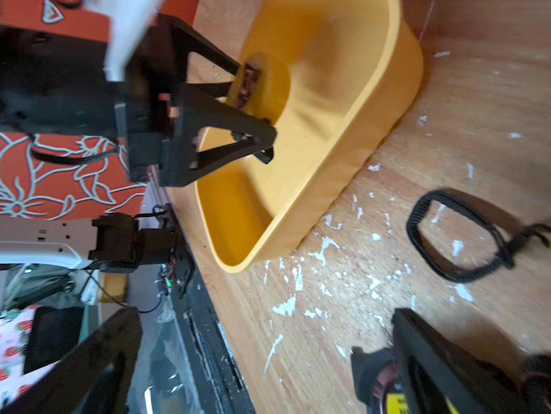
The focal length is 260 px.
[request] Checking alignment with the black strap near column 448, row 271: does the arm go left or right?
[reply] Right.
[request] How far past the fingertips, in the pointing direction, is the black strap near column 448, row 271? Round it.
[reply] 0.06 metres.
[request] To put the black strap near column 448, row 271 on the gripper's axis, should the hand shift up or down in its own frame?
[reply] Down.
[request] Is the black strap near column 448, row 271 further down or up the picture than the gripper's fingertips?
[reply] Up.
